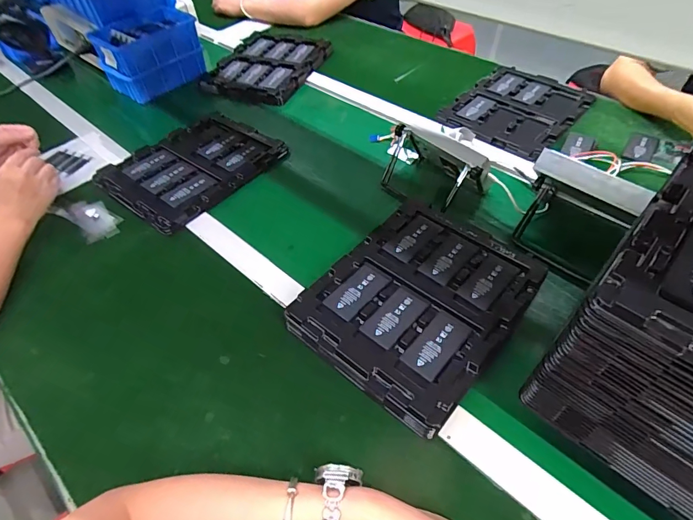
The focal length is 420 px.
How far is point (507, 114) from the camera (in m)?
0.84
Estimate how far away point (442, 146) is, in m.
0.62
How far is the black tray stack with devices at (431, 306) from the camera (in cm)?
52.8
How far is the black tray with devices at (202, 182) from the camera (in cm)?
74.2
